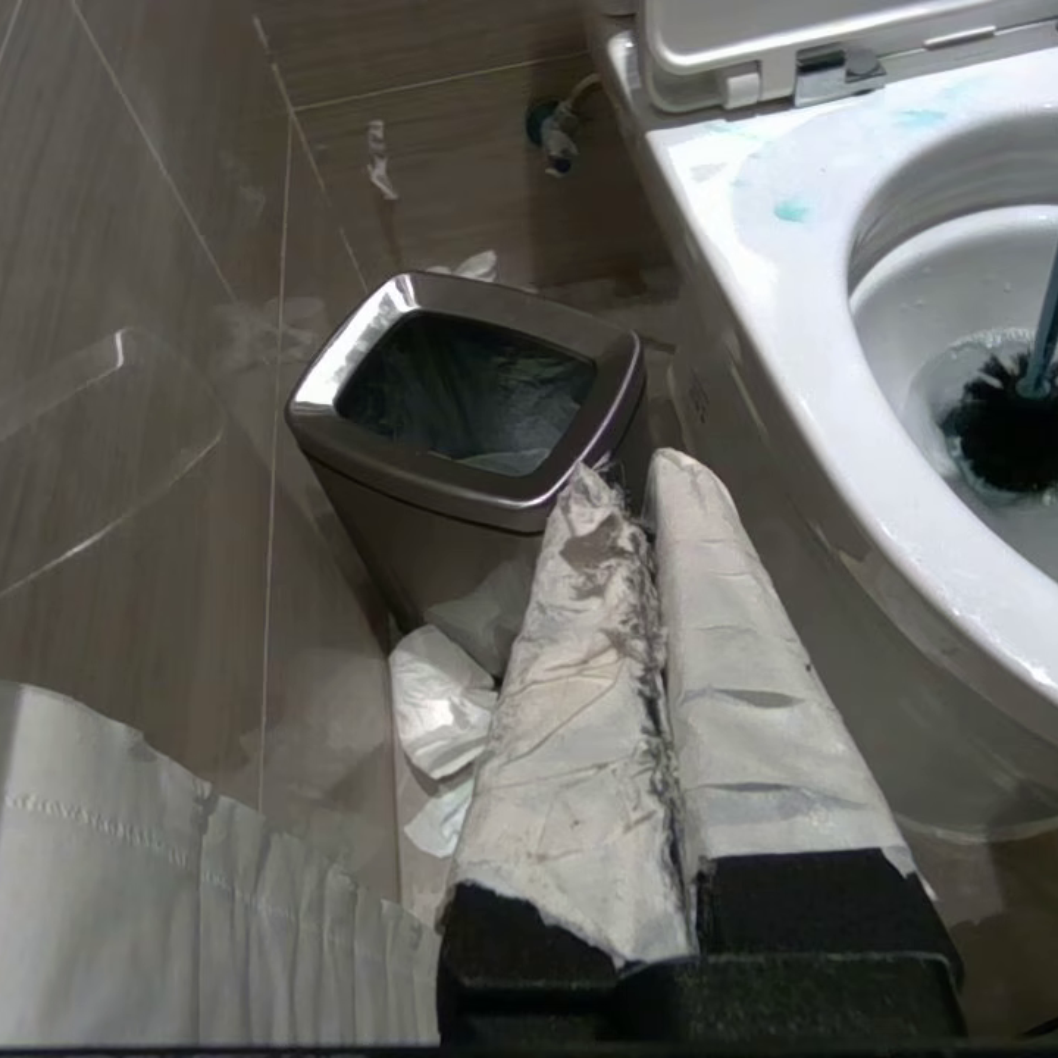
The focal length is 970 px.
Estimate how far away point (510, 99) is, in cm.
94.6
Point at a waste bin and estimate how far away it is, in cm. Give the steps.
Pixel: (469, 391)
Edge pixels: (372, 576), (529, 293)
Size in pixels = √((529 − 372)² + (576 − 293)²) = 324 px
Actual size ≈ 24.0 cm
Distance from the camera = focal length × actual size ÷ size in pixels = 970 × 24.0 ÷ 324 = 71.9 cm
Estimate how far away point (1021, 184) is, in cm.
55.8
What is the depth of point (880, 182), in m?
0.527
